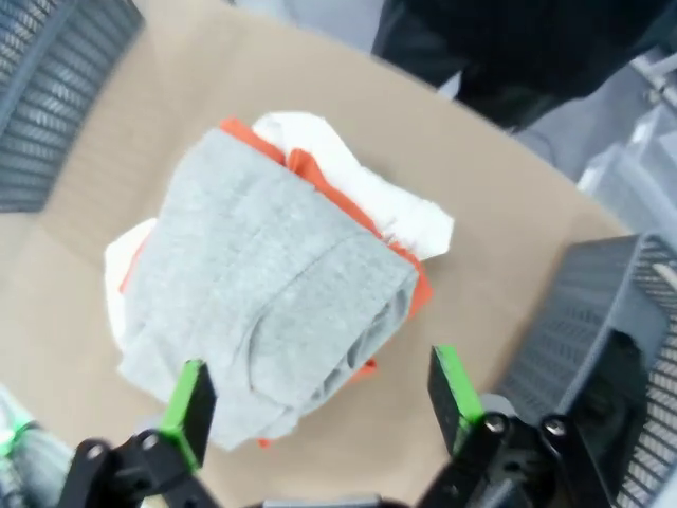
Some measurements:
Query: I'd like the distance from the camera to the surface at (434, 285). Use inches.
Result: 14.3 in
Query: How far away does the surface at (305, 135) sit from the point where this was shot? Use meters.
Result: 0.303 m
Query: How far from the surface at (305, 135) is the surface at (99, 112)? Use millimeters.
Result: 266 mm
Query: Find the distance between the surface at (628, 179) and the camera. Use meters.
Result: 1.132 m
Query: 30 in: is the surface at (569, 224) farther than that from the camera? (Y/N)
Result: N
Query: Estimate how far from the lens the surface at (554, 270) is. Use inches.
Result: 14.3 in
